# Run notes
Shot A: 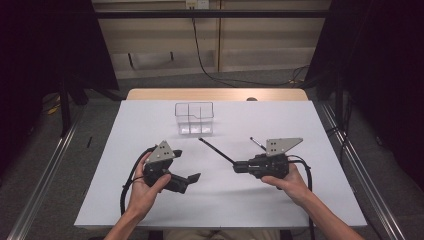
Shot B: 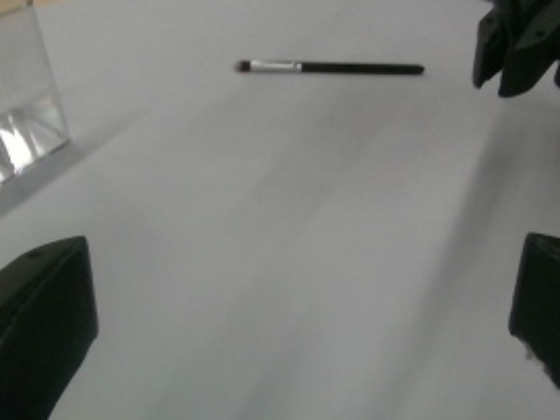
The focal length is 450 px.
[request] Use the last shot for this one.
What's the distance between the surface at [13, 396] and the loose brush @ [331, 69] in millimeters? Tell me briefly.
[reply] roughly 337 millimeters
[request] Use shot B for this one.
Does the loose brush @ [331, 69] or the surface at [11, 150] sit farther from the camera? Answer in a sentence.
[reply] My answer is the loose brush @ [331, 69].
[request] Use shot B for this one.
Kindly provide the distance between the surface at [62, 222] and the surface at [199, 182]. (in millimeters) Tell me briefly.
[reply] Around 77 millimeters, point to point.
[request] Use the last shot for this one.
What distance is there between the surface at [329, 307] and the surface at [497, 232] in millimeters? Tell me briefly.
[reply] Best guess: 116 millimeters.
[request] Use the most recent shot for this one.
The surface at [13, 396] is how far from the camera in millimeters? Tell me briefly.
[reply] Maybe 62 millimeters.
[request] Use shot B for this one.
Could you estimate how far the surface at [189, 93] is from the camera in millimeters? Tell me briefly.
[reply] About 323 millimeters.
